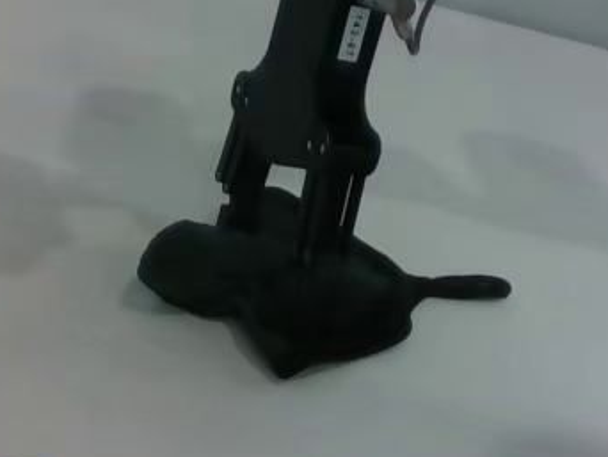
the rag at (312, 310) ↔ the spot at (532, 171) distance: 26.0 cm
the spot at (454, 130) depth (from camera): 68.4 cm
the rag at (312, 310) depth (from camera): 44.6 cm
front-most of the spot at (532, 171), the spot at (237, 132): the spot at (237, 132)
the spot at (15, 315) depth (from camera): 43.6 cm
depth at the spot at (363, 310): 45.6 cm
